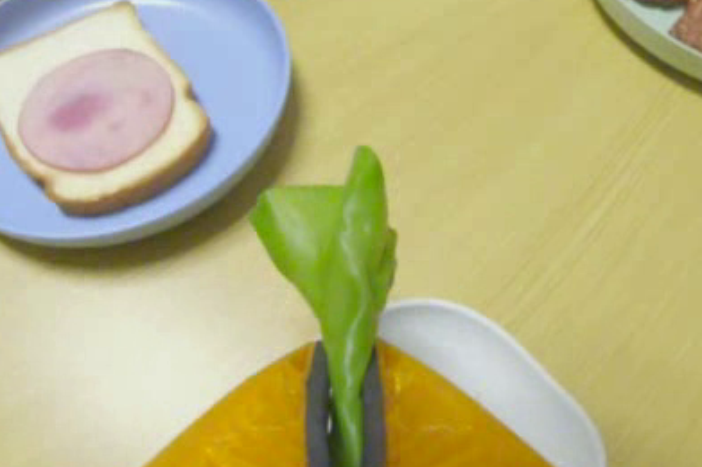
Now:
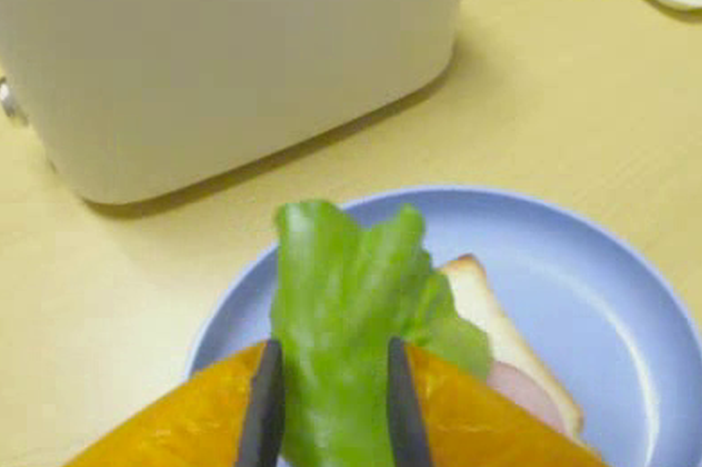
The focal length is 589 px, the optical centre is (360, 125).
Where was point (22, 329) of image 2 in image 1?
out of view
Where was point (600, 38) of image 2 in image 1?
out of view
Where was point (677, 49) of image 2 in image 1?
out of view
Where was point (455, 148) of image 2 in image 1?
out of view
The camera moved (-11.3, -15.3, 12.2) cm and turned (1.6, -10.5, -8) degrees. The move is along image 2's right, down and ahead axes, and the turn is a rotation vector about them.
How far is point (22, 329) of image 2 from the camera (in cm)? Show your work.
Same point in image 1: out of view, so can't triangulate
Depth by eye ~ 22.0 cm
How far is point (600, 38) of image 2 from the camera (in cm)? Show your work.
Same point in image 1: out of view, so can't triangulate
Depth by eye ~ 37.6 cm
